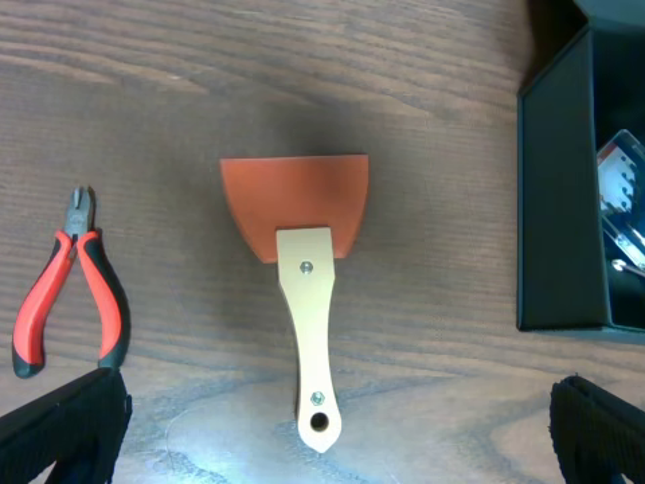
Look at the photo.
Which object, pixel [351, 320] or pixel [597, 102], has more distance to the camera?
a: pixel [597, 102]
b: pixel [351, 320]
a
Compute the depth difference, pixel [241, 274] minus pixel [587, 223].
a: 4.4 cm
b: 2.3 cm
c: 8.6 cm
a
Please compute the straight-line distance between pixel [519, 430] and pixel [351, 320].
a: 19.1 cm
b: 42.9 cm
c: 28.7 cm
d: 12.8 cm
d
